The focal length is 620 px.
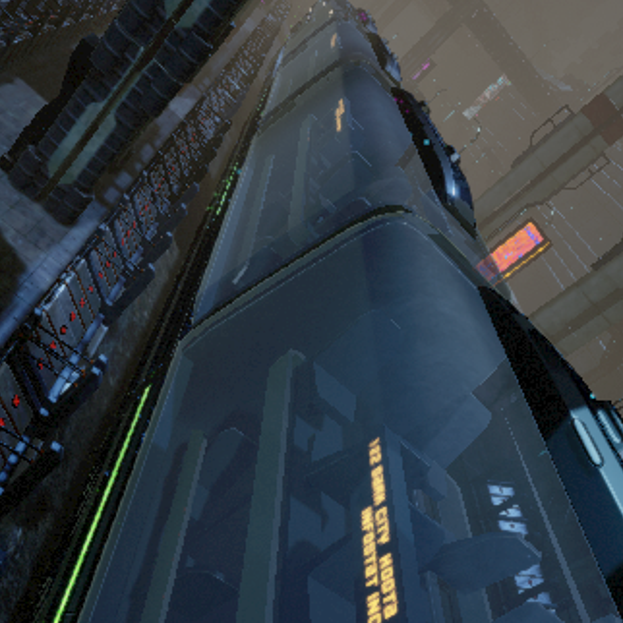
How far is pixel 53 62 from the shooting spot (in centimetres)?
1384

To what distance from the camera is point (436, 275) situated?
595 centimetres

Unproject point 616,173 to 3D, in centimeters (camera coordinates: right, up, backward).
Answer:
(2238, 998, -4758)

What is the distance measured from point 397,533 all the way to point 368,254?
3597mm

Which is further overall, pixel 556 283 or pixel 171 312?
pixel 556 283

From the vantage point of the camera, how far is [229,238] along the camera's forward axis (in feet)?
30.3

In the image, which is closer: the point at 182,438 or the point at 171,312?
the point at 182,438

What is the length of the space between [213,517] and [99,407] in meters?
4.11

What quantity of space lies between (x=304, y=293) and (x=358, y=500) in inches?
132

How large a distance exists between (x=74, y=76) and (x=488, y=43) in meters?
58.2

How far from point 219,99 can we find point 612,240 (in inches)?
1296

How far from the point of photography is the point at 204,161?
14.1 m

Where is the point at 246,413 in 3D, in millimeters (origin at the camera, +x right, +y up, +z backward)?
(-739, -1154, -6808)

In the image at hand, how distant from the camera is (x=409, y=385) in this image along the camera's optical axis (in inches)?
259

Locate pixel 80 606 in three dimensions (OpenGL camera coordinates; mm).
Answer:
(-1642, -2092, -4160)

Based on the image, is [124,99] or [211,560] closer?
[211,560]

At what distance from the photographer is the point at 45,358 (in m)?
7.19

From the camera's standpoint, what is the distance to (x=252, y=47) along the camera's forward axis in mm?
29125

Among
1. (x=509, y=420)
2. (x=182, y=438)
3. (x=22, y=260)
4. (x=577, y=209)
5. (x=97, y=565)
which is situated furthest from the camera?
(x=577, y=209)

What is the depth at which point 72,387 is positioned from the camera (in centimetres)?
687

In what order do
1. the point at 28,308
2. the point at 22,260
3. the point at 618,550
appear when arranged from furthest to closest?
the point at 22,260 > the point at 28,308 > the point at 618,550

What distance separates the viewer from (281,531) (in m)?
6.22

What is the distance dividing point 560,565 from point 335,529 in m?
11.1
